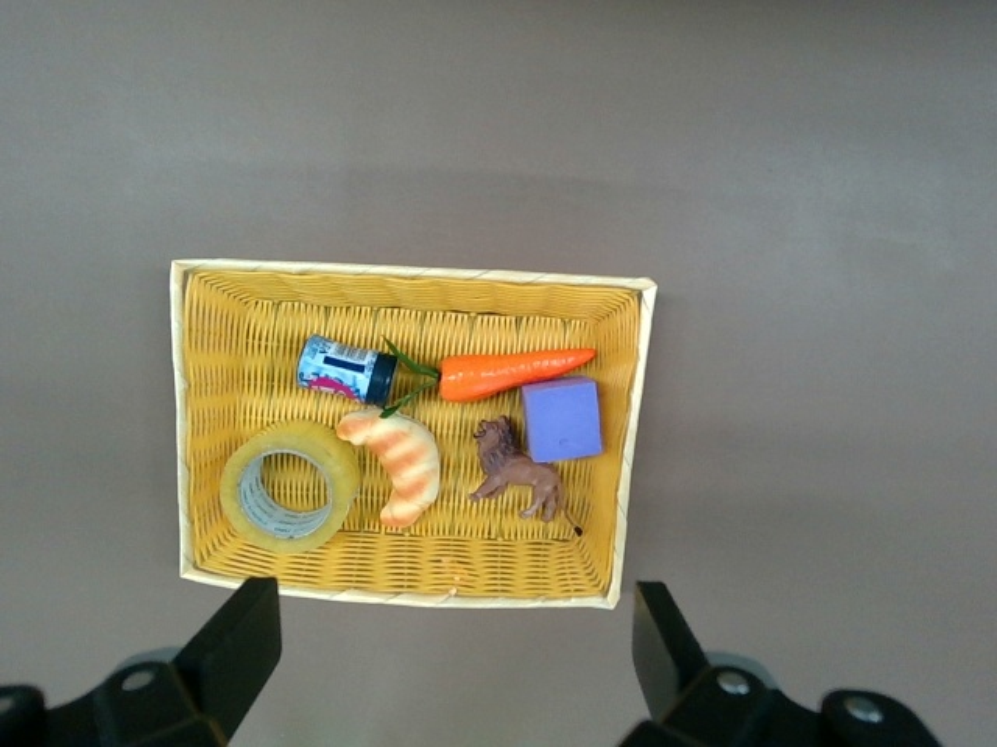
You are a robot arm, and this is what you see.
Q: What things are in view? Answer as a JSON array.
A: ["basket", "toy carrot", "purple block", "lion figurine", "toy croissant", "roll of tape", "small blue container with a dark lid", "black gripper fingers"]
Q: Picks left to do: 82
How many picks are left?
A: 82 picks
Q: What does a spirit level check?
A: It checks whether a surface is level or upright.
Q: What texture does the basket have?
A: A woven wicker texture
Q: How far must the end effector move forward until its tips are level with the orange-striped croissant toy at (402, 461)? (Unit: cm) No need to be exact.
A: 37 centimeters
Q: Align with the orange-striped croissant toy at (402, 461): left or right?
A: Left
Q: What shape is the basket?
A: The basket is rectangular.
